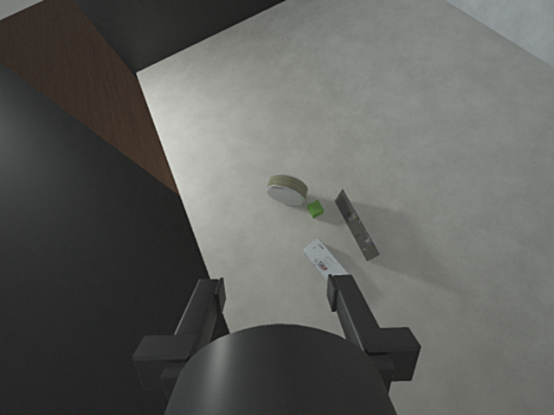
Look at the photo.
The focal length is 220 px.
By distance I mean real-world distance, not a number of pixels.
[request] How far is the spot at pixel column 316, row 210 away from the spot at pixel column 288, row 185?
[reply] 8.5 cm.
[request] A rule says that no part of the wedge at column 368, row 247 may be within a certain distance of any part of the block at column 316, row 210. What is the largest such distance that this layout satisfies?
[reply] 3.5 cm.
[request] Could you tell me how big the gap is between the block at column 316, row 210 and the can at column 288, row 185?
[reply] 0.9 cm.
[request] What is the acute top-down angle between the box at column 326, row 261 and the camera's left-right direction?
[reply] 53 degrees.
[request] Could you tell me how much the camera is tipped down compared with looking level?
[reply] 67 degrees.
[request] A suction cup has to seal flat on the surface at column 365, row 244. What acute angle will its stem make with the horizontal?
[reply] 13 degrees.
